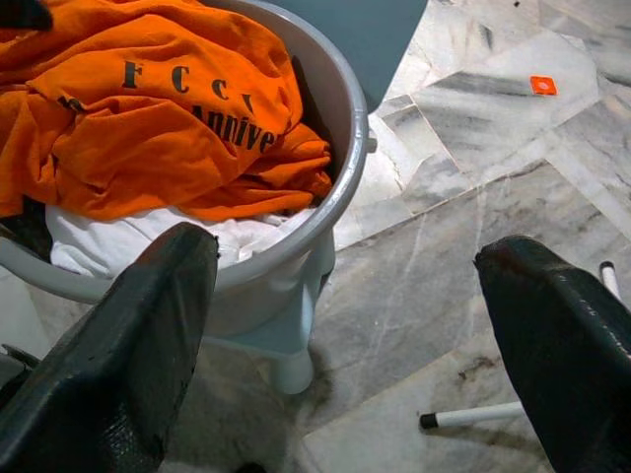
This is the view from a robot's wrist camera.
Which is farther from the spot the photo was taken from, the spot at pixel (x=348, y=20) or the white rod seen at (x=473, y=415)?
The white rod seen at (x=473, y=415)
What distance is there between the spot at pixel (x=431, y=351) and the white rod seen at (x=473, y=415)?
139 mm
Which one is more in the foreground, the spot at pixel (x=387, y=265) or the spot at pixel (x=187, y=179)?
The spot at pixel (x=187, y=179)
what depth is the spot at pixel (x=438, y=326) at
844 mm
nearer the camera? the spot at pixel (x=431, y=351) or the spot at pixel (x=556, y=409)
The spot at pixel (x=556, y=409)
